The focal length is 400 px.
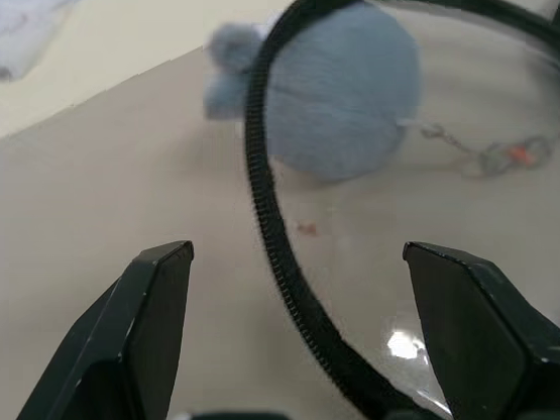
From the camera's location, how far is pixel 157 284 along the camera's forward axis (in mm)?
73

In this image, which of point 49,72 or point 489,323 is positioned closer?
point 489,323

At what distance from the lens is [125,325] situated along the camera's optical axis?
0.062 meters

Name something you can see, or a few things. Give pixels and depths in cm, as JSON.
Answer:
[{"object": "grey round tag", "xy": [333, 88], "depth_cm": 15.4}]

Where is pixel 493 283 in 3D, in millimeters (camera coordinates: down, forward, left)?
(13, 72, -39)

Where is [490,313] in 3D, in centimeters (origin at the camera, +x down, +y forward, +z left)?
(1.8, 6.8, -3.6)

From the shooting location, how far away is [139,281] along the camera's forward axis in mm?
71

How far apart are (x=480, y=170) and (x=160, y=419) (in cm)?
16.1

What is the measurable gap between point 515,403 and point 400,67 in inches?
5.19

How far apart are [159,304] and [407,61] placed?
13.7 cm

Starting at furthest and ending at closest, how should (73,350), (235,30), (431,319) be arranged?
1. (235,30)
2. (431,319)
3. (73,350)

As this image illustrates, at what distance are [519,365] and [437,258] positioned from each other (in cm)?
3.0

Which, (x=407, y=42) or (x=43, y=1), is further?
(x=43, y=1)

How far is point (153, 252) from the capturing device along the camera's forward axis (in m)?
0.085

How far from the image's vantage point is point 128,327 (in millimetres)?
62

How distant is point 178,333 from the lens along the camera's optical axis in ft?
0.273

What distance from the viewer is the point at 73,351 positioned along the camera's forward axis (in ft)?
0.194

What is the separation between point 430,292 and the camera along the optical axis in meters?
0.092
